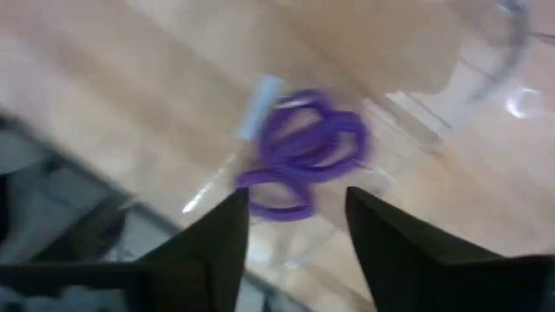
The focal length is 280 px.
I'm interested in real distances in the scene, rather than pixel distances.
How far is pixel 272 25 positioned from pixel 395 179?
0.115m

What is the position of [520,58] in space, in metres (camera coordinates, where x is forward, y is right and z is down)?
(0.127, 0.111, -0.044)

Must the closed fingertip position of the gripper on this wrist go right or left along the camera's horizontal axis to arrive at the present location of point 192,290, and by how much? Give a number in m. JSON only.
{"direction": "left", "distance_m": 0.025}

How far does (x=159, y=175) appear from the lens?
0.213 meters

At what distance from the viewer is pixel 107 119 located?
0.195 meters

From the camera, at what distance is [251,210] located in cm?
20.3

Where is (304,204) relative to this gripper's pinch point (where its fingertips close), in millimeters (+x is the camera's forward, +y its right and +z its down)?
(81, 9, 15)

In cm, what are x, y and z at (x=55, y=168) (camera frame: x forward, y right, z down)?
(23.4, -18.4, 1.2)

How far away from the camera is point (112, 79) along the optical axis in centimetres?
17.7

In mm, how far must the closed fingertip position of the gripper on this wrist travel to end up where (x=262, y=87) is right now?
78

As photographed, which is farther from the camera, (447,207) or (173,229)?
(173,229)

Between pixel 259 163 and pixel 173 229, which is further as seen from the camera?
pixel 173 229

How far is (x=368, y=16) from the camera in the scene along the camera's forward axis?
0.427 ft

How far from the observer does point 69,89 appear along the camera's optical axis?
0.620ft

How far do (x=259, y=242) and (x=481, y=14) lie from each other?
0.200 meters

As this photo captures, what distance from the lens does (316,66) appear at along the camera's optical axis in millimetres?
147

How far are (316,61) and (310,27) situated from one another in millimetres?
17

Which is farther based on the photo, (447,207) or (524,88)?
(447,207)

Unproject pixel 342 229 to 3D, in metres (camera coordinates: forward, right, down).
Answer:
(0.205, 0.048, 0.054)

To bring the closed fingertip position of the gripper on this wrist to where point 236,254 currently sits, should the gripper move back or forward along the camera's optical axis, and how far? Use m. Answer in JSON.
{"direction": "back", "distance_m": 0.029}

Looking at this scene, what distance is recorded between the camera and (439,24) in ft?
0.414

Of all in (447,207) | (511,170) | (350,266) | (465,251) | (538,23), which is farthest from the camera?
(350,266)

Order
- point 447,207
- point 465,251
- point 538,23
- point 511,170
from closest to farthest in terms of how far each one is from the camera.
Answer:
point 465,251
point 538,23
point 511,170
point 447,207

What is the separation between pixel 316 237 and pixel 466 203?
4.03 inches

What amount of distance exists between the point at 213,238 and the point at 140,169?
0.562ft

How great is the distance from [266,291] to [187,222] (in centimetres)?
10.1

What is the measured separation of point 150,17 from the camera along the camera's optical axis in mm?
151
